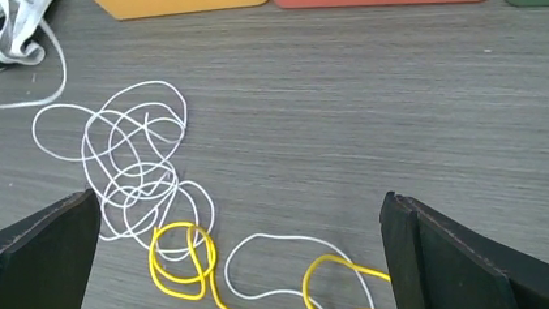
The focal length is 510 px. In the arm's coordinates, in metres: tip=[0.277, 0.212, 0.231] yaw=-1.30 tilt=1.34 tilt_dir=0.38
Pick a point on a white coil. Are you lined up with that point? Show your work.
White coil: at (136, 161)
Where the gripper would land, going straight down: (381, 306)
Error right in the image ≈ -0.198 m
Error up in the image ≈ 0.133 m
Image right, in the arm's axes = (cos(yaw), sin(yaw)) = (cos(-1.30), sin(-1.30)) = (0.267, -0.964)
Image up, in the arm's axes = (-sin(yaw), cos(yaw)) = (0.964, 0.267)
Move = error right × image right + error up × image up = -0.198 × (0.267, -0.964) + 0.133 × (0.964, 0.267) = (0.075, 0.226) m
Target = tip + move = (0.277, 0.212) + (0.075, 0.226) = (0.352, 0.438) m
Distance to move = √(0.075² + 0.226²) = 0.238 m
Lined up (within 0.02 m)? 0.238 ≥ 0.02, so no
